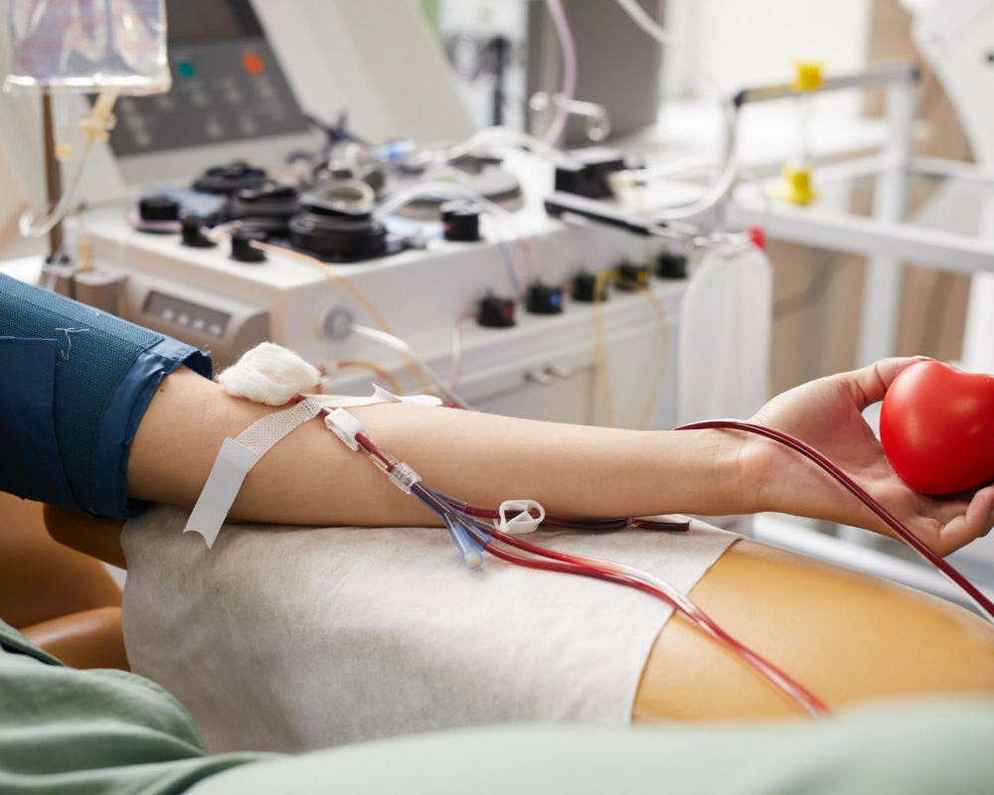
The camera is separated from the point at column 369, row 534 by 80.2 centimeters.
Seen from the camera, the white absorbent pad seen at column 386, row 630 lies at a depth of 73.8 centimeters.
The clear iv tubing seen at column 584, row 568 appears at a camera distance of 75.6 centimeters.
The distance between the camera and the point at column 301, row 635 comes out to 76.2 centimeters.
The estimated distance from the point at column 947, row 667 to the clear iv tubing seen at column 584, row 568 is 16.6 centimeters.
